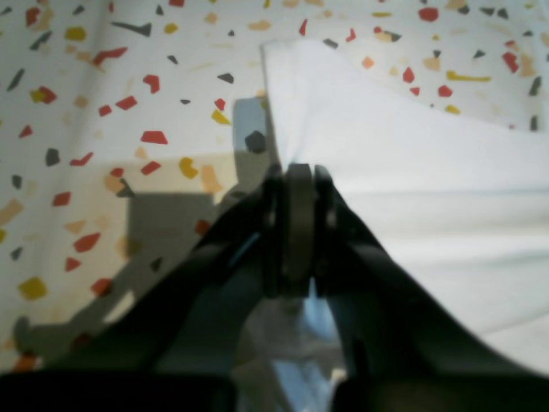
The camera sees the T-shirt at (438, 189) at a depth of 16 cm.
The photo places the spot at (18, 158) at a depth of 18 cm.
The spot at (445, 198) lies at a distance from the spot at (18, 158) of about 23 cm.
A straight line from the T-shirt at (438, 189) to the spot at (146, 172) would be 16 cm long.
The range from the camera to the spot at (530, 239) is 15 cm.
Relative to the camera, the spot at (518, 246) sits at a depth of 15 cm.
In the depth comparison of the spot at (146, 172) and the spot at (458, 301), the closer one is the spot at (458, 301).
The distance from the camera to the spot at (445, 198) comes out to 16 cm.
